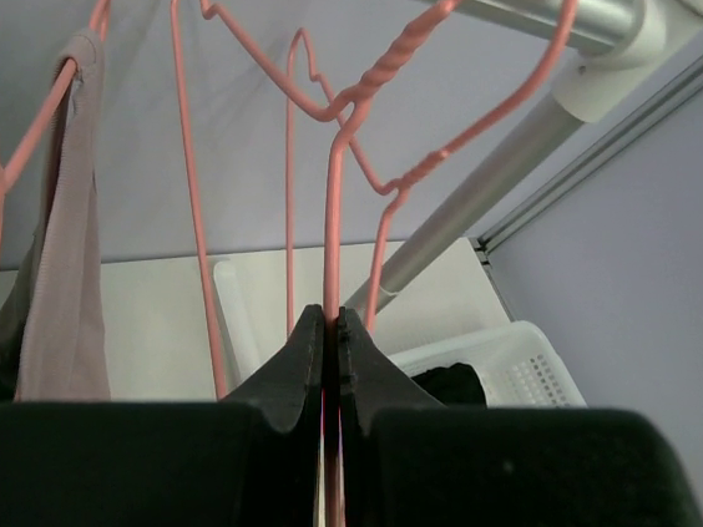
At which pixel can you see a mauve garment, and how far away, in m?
(x=66, y=263), 0.22 meters
